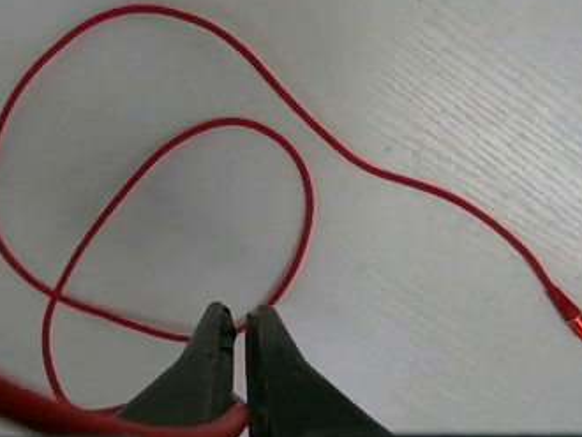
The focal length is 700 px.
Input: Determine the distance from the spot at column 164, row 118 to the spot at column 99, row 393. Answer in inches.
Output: 5.0in
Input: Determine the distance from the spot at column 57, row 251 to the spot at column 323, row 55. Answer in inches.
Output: 5.4in
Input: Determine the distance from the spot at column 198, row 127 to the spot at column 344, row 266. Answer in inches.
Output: 3.2in
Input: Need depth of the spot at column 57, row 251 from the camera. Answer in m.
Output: 0.291m
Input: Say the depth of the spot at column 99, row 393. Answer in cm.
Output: 30.5cm
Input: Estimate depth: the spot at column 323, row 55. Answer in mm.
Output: 267mm
